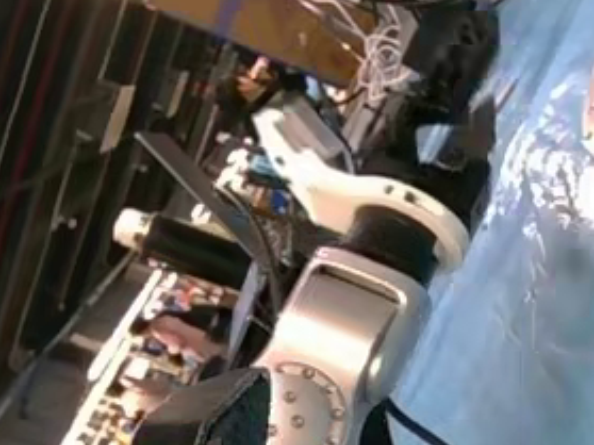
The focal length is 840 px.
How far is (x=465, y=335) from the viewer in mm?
506

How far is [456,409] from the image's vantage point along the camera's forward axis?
0.467 metres

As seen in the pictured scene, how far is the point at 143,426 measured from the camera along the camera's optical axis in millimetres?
81

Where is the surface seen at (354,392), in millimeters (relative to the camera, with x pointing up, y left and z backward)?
(-61, -20, -295)

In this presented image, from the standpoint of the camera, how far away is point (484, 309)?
1.605 ft

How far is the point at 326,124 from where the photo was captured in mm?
378

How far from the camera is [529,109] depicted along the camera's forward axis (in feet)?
1.850

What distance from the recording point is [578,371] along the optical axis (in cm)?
34.2

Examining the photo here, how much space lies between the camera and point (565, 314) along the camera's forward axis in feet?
1.242

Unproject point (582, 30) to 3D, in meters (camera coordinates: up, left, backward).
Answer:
(0.120, -0.180, -0.532)

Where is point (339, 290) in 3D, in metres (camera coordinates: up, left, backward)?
(-0.027, -0.017, -0.327)

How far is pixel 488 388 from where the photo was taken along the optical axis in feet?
1.422
